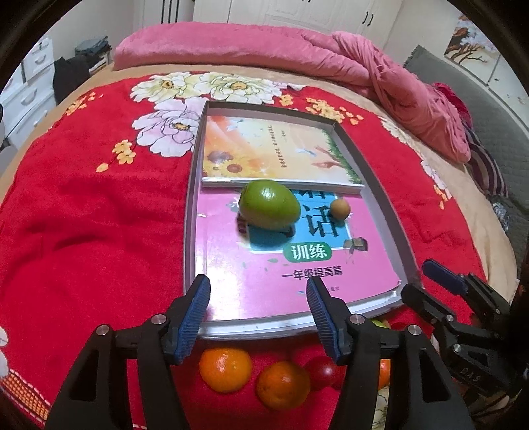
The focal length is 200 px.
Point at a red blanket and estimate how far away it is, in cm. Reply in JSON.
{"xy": [94, 205], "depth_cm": 16.2}
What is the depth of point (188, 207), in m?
0.155
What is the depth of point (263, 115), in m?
0.285
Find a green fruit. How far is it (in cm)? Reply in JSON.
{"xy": [267, 205], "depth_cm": 15.9}
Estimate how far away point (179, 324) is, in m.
0.072
